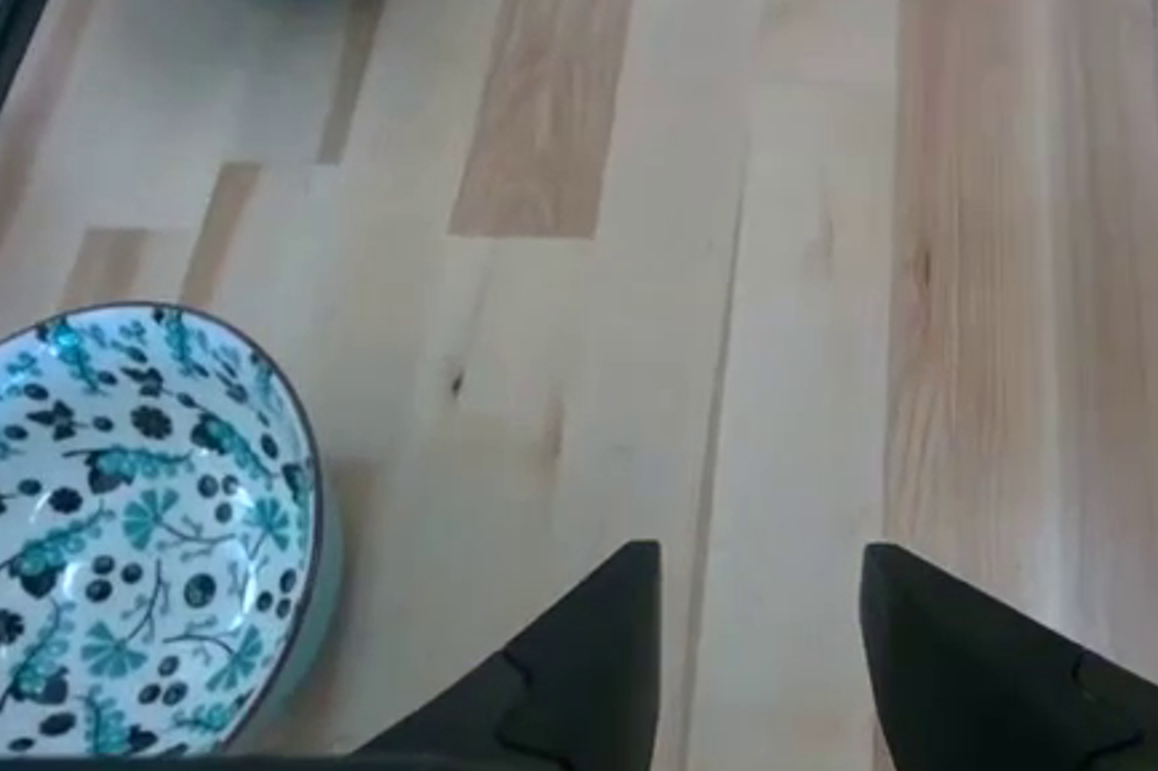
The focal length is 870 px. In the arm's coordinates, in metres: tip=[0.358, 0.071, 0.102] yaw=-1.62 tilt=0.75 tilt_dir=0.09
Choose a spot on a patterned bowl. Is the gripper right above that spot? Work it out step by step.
Patterned bowl: pixel (62, 542)
Where the gripper would land: (783, 673)
Gap right in the picture: about -0.190 m
Gap up in the picture: about 0.034 m
Picture right, in the arm's axes = (cos(yaw), sin(yaw)) = (cos(-1.62), sin(-1.62)) = (-0.049, -0.999)
Picture up, in the arm's axes = (-sin(yaw), cos(yaw)) = (0.999, -0.049)
Move = gap right * picture right + gap up * picture up = -0.190 * (-0.049, -0.999) + 0.034 * (0.999, -0.049) = (0.043, 0.188) m
Goal = tip + move = (0.358, 0.071) + (0.043, 0.188) = (0.401, 0.259) m
Length of the move = sqrt(0.043^2 + 0.188^2) = 0.193 m
Lined up (within 0.02 m)? 0.193 >= 0.02, so no
